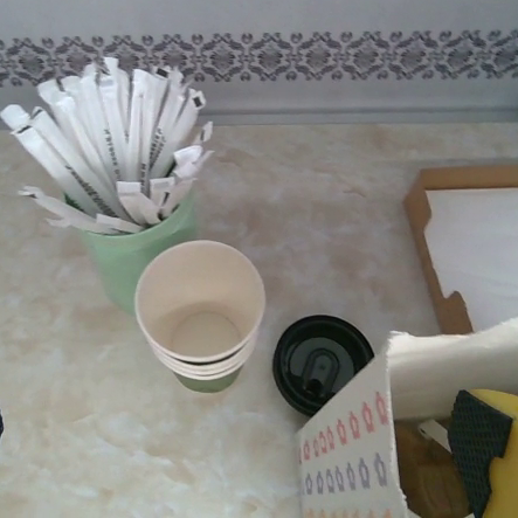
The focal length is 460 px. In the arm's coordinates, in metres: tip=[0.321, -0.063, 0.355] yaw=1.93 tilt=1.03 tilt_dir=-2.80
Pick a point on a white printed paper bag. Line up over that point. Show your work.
White printed paper bag: pixel (358, 449)
Where the gripper would land: (212, 505)
Offset right in the picture ≈ 0.068 m
Offset up in the picture ≈ 0.013 m
Picture right, in the arm's axes = (cos(yaw), sin(yaw)) = (cos(1.93), sin(1.93)) = (-0.352, 0.936)
Picture up, in the arm's axes = (-sin(yaw), cos(yaw)) = (-0.936, -0.352)
Move = offset right * picture right + offset up * picture up = 0.068 * (-0.352, 0.936) + 0.013 * (-0.936, -0.352) = (-0.036, 0.059) m
New position = tip + move = (0.321, -0.063) + (-0.036, 0.059) = (0.285, -0.004) m
Distance to move = sqrt((-0.036)^2 + 0.059^2) = 0.069 m
Already lined up (within 0.02 m)? 0.069 >= 0.02, so no
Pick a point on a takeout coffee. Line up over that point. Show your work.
Takeout coffee: pixel (323, 364)
Where the gripper would land: (212, 505)
Offset right in the picture ≈ 0.100 m
Offset up in the picture ≈ 0.113 m
Picture right, in the arm's axes = (cos(yaw), sin(yaw)) = (cos(1.93), sin(1.93)) = (-0.352, 0.936)
Picture up, in the arm's axes = (-sin(yaw), cos(yaw)) = (-0.936, -0.352)
Move = offset right * picture right + offset up * picture up = 0.100 * (-0.352, 0.936) + 0.113 * (-0.936, -0.352) = (-0.141, 0.054) m
New position = tip + move = (0.321, -0.063) + (-0.141, 0.054) = (0.180, -0.009) m
Distance to move = sqrt((-0.141)^2 + 0.054^2) = 0.151 m
Already lined up (within 0.02 m)? 0.151 >= 0.02, so no
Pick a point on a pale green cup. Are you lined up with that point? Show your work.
Pale green cup: pixel (142, 250)
Where the gripper would land: (212, 505)
Offset right in the picture ≈ -0.057 m
Offset up in the picture ≈ 0.166 m
Picture right, in the arm's axes = (cos(yaw), sin(yaw)) = (cos(1.93), sin(1.93)) = (-0.352, 0.936)
Picture up, in the arm's axes = (-sin(yaw), cos(yaw)) = (-0.936, -0.352)
Move = offset right * picture right + offset up * picture up = -0.057 * (-0.352, 0.936) + 0.166 * (-0.936, -0.352) = (-0.135, -0.112) m
New position = tip + move = (0.321, -0.063) + (-0.135, -0.112) = (0.186, -0.175) m
Distance to move = sqrt((-0.135)^2 + (-0.112)^2) = 0.175 m
Lined up (within 0.02 m)? 0.175 >= 0.02, so no
